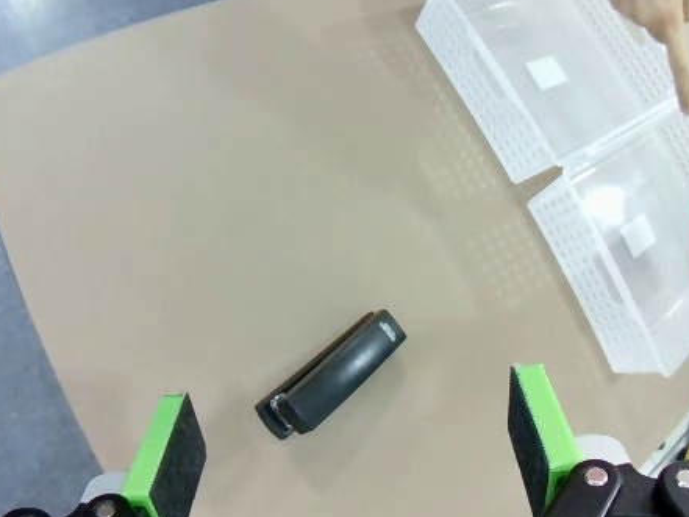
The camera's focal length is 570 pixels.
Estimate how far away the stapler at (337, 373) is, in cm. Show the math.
Actual span ≈ 12.2 cm
Edges: (268, 430), (398, 324)
Span in pixels = √((398 - 268)² + (430 - 324)²) = 168 px
Depth = focal length · actual span / span in pixels = 570 · 12.2 / 168 = 41.4 cm
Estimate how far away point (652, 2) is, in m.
0.379
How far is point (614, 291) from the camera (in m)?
0.449
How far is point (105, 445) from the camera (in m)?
0.367
